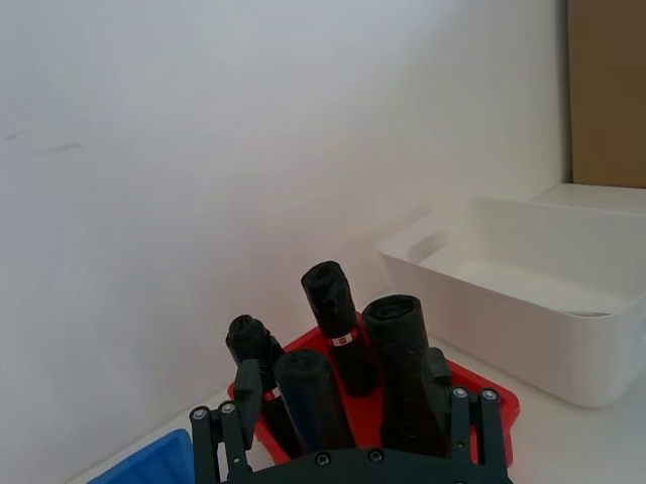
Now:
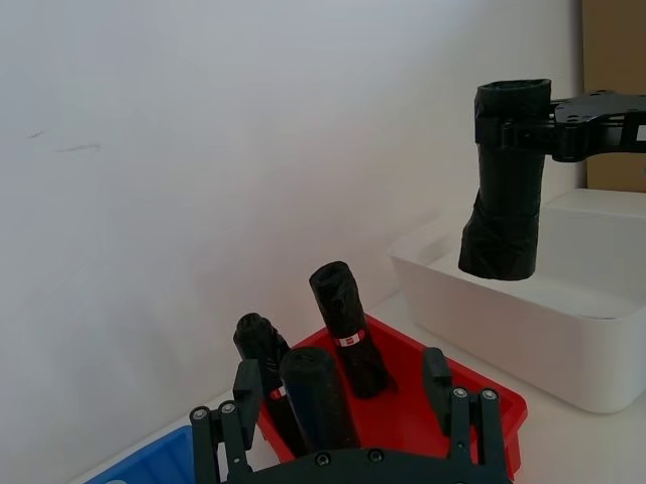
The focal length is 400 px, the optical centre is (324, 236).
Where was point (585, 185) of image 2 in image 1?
[571, 179]
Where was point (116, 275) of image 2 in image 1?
[104, 279]
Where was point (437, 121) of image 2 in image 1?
[426, 118]
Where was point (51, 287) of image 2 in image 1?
[37, 292]
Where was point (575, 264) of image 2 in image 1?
[563, 260]
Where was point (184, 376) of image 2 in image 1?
[175, 379]
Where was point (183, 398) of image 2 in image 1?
[173, 401]
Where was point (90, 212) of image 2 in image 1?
[75, 214]
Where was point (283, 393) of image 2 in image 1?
[277, 395]
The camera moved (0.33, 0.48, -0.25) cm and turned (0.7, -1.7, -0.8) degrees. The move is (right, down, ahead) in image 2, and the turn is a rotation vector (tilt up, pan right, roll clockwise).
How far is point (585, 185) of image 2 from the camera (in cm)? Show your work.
Same point in image 1: (571, 179)
Lens distortion: small
Without the rotation = (571, 179) rotated by (-0.7, 1.7, 0.8) degrees = (588, 187)
Disparity in x = 588 − 585 = 3 px, too small to triangulate
Estimated depth ≈ 84.5 cm
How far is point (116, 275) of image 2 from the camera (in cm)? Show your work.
Same point in image 1: (104, 279)
Lens distortion: small
Without the rotation = (104, 279) rotated by (-0.7, 1.7, 0.8) degrees = (118, 280)
Disparity in y = 280 − 275 = 5 px, too small to triangulate
Estimated depth ≈ 44.8 cm
